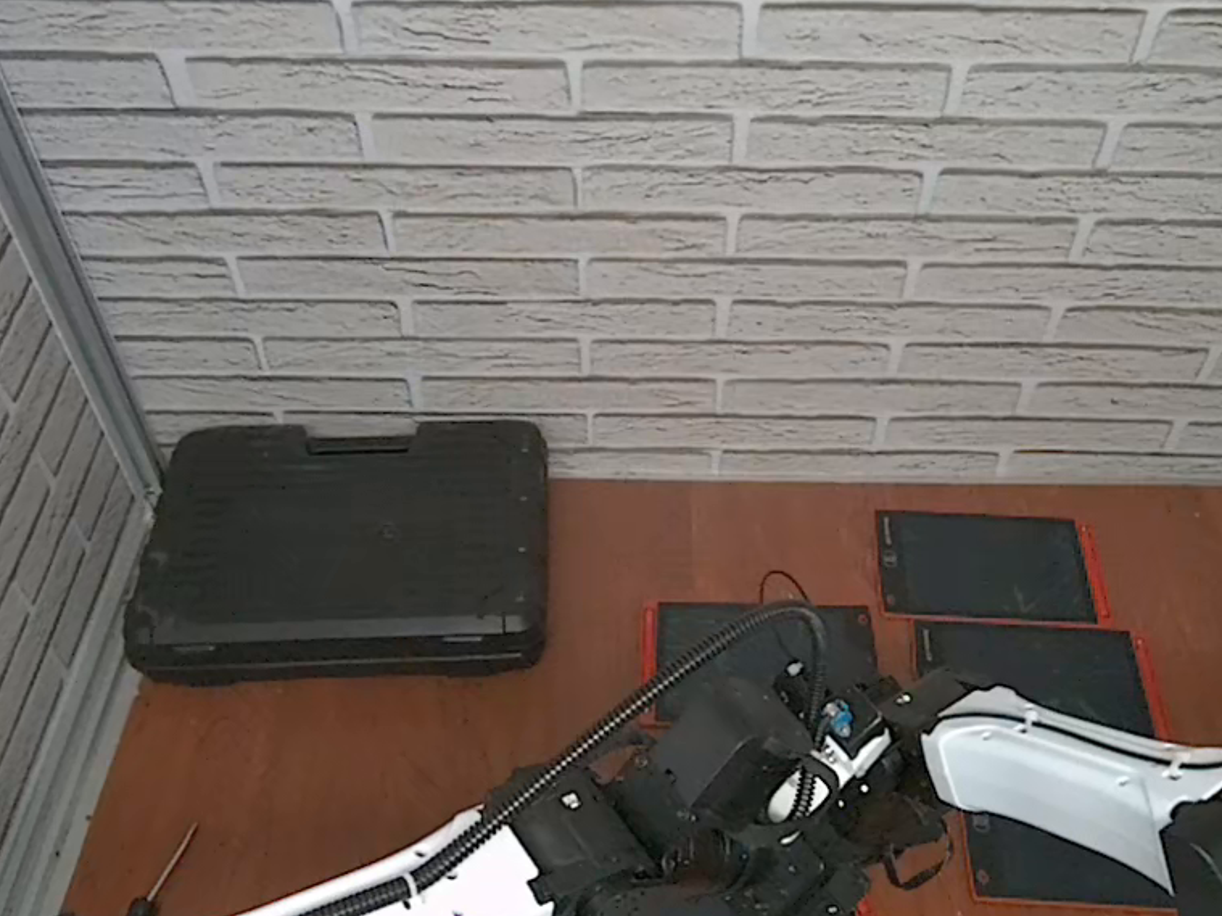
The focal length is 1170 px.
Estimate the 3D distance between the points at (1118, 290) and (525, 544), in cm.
60.5
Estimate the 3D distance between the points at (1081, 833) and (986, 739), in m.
0.072
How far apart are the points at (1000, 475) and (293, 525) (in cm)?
74.0
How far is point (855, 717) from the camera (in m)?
0.661
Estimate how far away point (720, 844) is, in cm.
62.6
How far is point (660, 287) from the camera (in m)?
1.093
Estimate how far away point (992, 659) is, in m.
1.093
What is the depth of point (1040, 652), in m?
1.096
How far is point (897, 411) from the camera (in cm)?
120.7
